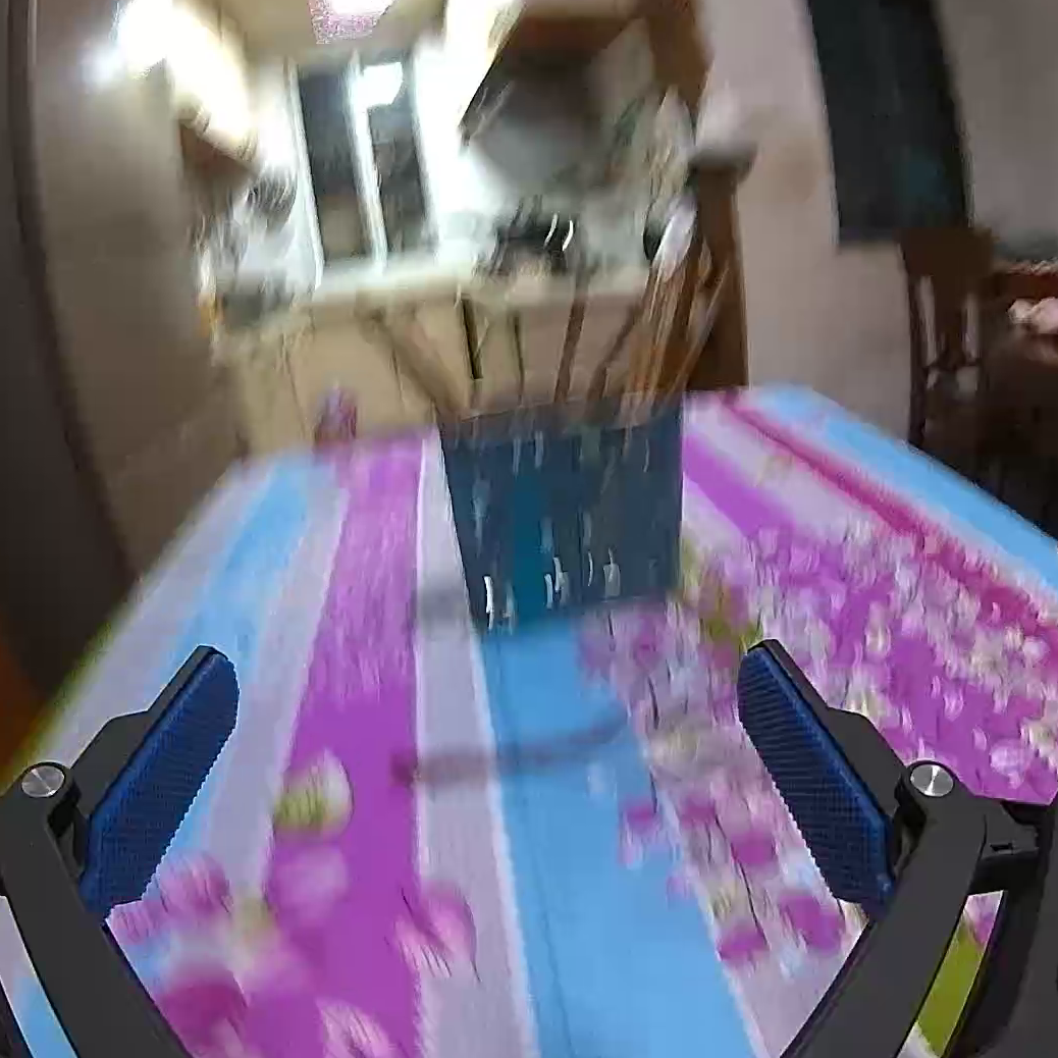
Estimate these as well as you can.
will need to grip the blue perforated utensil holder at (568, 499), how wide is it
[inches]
That'd be about 5.7 in.

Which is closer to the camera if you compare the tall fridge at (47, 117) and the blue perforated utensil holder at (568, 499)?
The blue perforated utensil holder is the nearer one.

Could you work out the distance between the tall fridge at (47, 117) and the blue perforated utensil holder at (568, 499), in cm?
It comes to 90.6 cm.

